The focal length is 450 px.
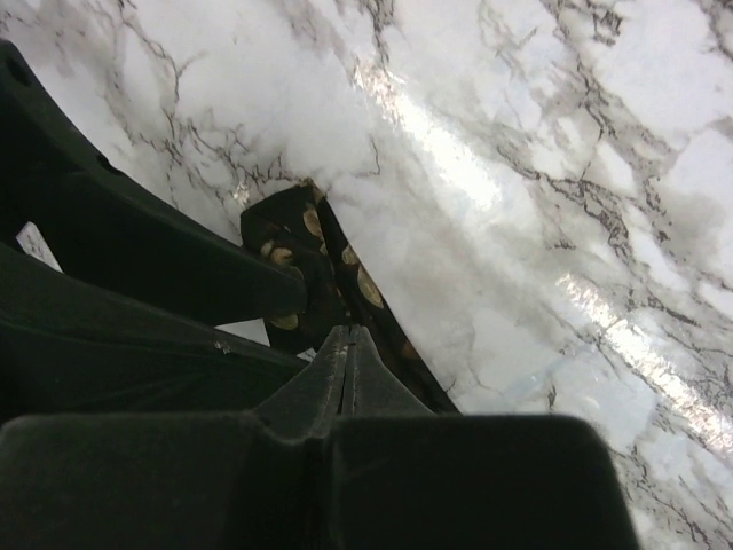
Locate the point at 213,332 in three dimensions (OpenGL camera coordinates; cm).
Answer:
(-4.2, -1.5, -12.0)

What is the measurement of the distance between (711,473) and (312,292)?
0.175 metres

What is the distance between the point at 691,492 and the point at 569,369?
67 millimetres

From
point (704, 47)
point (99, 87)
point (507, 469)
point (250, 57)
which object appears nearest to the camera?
point (507, 469)

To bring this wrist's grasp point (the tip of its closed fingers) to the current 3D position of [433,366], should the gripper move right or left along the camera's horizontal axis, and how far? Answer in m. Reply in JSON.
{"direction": "right", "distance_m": 0.034}

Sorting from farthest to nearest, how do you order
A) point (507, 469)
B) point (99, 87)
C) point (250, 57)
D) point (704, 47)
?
point (99, 87) → point (250, 57) → point (704, 47) → point (507, 469)

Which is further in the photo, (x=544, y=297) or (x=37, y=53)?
(x=37, y=53)

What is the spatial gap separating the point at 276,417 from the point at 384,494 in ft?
0.164

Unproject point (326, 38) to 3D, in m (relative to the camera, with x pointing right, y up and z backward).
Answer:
(-0.019, 0.105, -0.197)

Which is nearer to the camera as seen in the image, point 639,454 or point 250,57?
point 639,454

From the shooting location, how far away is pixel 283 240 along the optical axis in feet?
0.603

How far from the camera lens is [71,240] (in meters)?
0.142

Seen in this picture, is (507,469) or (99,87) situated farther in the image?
(99,87)

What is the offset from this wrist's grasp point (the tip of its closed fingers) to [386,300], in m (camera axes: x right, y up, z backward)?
(0.014, 0.009, -0.052)

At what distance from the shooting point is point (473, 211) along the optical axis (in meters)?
0.189

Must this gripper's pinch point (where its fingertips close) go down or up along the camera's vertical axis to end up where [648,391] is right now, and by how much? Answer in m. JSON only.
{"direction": "down", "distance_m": 0.026}

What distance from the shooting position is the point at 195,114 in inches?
8.46

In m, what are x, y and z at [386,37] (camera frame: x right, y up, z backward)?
(0.007, 0.103, -0.191)

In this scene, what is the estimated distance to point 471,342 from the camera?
0.194m

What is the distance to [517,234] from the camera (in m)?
0.186

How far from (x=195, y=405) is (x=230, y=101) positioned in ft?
0.485

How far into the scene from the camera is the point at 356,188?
20.0 centimetres

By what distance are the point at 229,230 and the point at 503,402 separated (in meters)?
0.148

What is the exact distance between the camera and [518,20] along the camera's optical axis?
0.179 meters

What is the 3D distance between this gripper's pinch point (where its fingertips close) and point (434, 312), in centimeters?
5.9

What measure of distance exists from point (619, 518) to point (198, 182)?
0.222 m

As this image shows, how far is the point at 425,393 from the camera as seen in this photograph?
199mm
